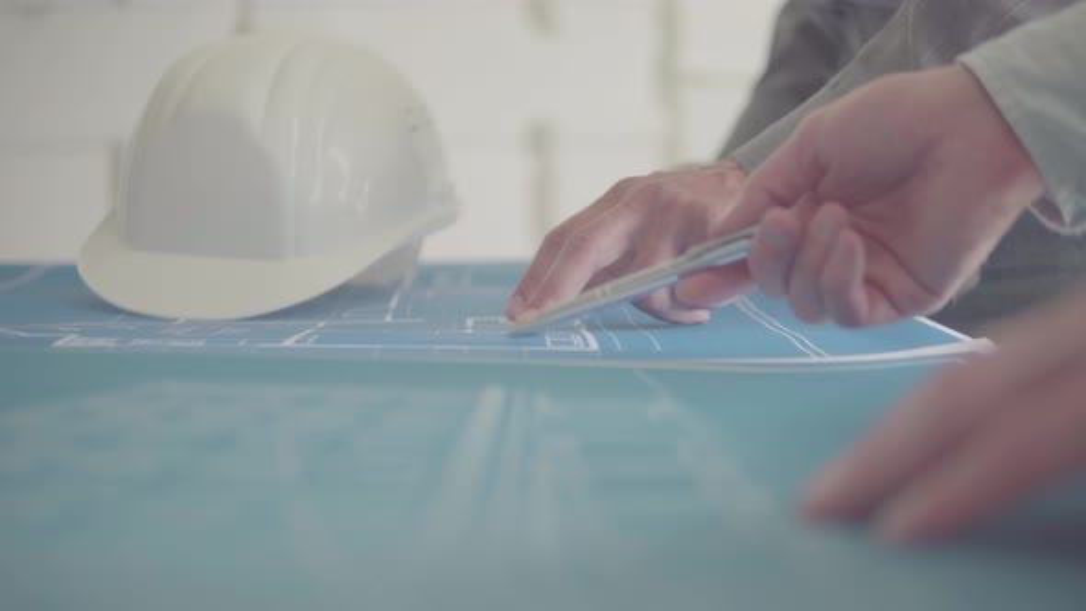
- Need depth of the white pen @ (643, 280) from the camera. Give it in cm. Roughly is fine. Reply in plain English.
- From the lens, the white pen @ (643, 280) is about 61 centimeters away.
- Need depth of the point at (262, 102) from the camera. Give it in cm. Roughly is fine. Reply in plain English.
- From the lens, the point at (262, 102) is about 82 centimeters away.
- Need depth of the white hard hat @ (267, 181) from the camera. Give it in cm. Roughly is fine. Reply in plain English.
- From the lens, the white hard hat @ (267, 181) is about 81 centimeters away.
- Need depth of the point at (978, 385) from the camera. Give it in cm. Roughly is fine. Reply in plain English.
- From the lens, the point at (978, 385) is about 36 centimeters away.
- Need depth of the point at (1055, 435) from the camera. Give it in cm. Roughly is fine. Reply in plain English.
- From the lens, the point at (1055, 435) is about 35 centimeters away.
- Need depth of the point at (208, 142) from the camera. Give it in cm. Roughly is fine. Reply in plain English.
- From the lens, the point at (208, 142) is about 81 centimeters away.
